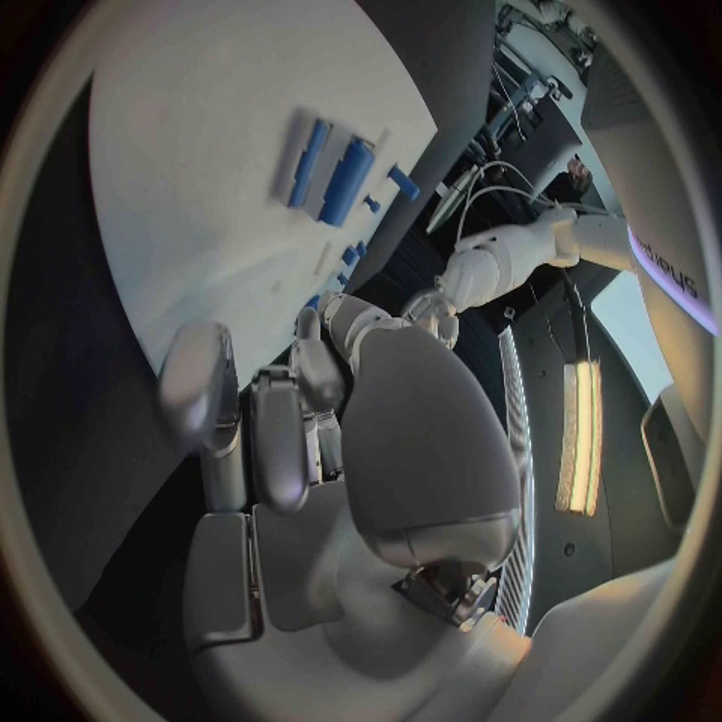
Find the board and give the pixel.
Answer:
(179, 122)

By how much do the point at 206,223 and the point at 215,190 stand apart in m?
0.02

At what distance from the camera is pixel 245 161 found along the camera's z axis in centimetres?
8.1

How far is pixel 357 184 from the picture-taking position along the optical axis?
0.442 ft

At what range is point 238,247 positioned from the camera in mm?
123

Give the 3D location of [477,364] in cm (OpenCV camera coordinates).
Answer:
(127.2, 4.1, 188.0)

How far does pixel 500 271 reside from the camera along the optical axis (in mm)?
317

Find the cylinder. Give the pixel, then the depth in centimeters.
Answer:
[343,182], 13.1 centimeters

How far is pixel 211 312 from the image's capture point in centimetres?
13.8

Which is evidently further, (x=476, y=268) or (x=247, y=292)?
(x=476, y=268)

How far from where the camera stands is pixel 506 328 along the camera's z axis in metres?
2.69

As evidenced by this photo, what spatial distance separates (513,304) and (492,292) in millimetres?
3055

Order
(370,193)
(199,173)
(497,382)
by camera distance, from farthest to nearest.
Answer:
1. (497,382)
2. (370,193)
3. (199,173)

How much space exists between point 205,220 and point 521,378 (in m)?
2.88

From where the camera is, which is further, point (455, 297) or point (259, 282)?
point (455, 297)

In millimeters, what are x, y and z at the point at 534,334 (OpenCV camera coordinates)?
(2346, -264, 2017)

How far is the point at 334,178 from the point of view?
5.05 inches

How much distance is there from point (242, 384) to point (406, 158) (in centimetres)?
37.2

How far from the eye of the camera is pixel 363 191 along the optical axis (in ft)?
0.66
